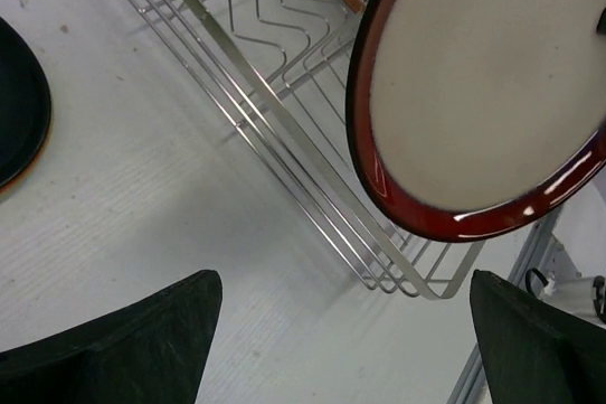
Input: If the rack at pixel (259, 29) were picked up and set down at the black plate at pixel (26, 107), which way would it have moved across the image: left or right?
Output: Left.
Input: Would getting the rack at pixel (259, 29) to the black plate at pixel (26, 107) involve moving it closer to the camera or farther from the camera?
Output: Closer.
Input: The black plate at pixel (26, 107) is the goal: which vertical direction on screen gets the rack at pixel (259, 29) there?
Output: Down.
